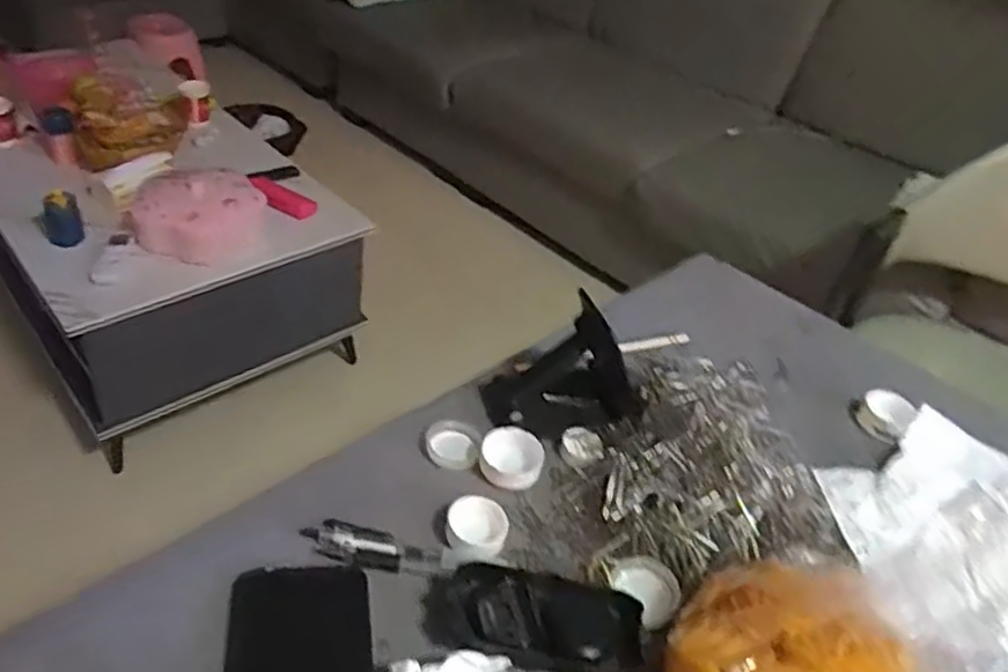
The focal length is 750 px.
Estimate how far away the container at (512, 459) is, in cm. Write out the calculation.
Endpoints: (478, 459), (546, 459)
Real size ≈ 4.9 cm
Size in the image = 546 − 478 = 68 px
Depth = focal length × real size ÷ size in the image = 750 × 4.9 ÷ 68 = 54.0 cm
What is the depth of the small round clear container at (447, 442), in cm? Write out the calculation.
Endpoints: (422, 444), (479, 444)
Real size ≈ 4.2 cm
Size in the image = 479 − 422 = 57 px
Depth = focal length × real size ÷ size in the image = 750 × 4.2 ÷ 57 = 55.3 cm
